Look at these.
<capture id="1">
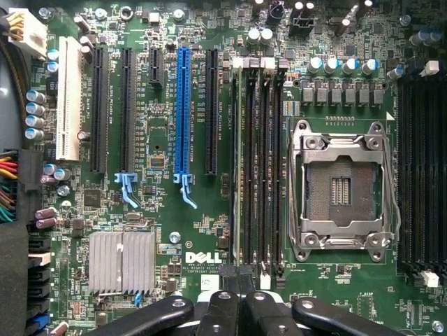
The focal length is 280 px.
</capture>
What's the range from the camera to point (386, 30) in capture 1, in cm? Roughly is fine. 21 centimeters
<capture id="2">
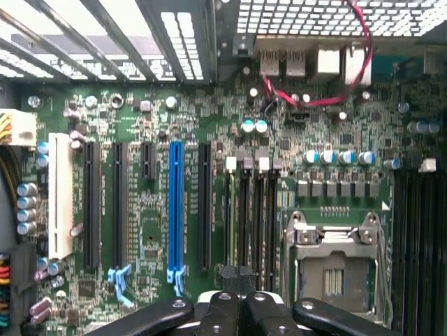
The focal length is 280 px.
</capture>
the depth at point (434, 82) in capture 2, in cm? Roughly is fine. 20 centimeters
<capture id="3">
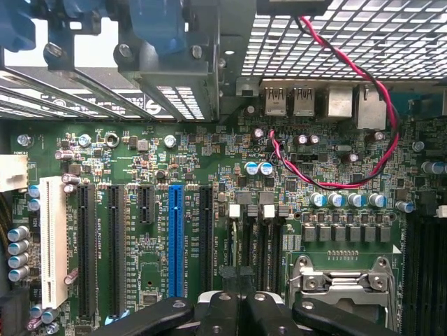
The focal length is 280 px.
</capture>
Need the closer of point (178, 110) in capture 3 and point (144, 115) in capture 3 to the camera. point (178, 110) in capture 3
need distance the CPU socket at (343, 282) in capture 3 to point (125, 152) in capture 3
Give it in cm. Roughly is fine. 17 centimeters
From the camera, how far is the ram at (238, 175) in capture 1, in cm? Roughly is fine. 20 centimeters
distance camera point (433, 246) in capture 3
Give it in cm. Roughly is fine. 19 centimeters
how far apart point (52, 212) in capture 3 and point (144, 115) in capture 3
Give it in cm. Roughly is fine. 9 centimeters
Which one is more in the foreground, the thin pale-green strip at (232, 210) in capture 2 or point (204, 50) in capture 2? point (204, 50) in capture 2
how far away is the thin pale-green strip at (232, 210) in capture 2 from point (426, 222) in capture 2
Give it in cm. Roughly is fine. 14 centimeters
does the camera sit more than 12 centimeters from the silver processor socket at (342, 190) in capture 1 yep
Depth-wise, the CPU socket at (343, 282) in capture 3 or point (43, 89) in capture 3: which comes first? point (43, 89) in capture 3
